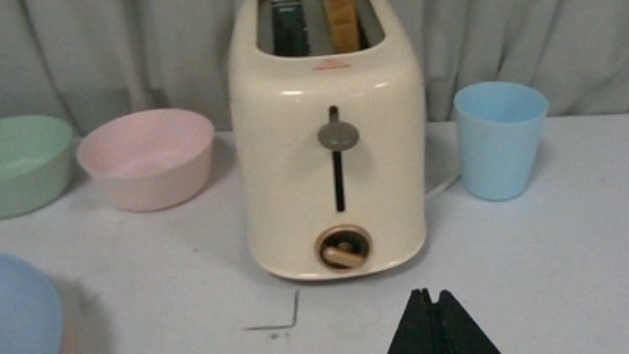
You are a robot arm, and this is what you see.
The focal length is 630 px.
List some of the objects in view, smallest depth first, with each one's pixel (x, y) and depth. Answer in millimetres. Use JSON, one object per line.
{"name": "blue cup", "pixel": [499, 124], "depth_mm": 495}
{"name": "pink bowl", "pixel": [160, 158], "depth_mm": 604}

